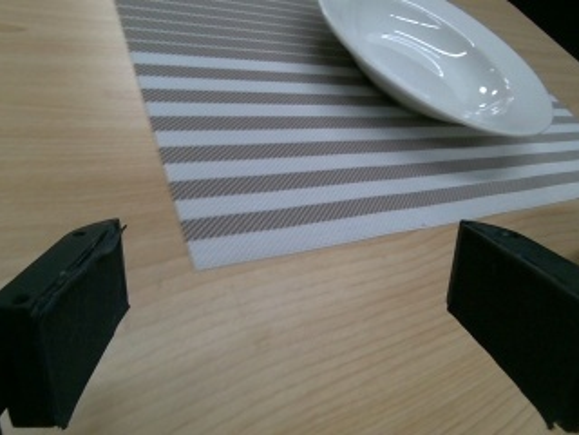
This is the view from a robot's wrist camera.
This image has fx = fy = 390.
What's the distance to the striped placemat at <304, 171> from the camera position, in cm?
22.9 centimetres
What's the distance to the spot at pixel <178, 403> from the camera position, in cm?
13.5 centimetres
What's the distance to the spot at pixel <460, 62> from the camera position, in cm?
37.7 centimetres
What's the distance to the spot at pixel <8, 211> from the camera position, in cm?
14.5 centimetres
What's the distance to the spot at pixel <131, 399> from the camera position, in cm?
12.9 centimetres
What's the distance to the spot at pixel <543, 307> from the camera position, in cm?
7.4 centimetres
